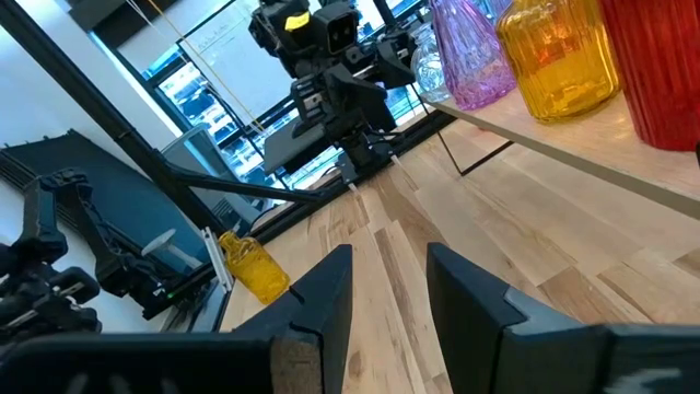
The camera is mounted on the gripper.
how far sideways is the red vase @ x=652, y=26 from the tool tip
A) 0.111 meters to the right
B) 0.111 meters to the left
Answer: A
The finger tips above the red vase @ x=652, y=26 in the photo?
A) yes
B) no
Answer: B
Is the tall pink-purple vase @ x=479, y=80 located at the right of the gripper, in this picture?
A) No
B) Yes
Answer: B
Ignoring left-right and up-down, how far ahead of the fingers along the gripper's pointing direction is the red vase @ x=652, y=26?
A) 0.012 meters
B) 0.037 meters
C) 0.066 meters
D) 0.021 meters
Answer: C
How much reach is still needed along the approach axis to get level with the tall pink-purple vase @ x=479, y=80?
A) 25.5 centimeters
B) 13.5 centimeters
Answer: A
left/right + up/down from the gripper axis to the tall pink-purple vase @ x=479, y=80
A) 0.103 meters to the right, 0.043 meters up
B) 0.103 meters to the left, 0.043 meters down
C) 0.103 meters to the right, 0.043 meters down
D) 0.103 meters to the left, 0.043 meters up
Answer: A
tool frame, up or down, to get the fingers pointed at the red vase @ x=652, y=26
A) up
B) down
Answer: A
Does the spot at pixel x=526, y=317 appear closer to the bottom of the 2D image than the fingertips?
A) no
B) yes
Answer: B
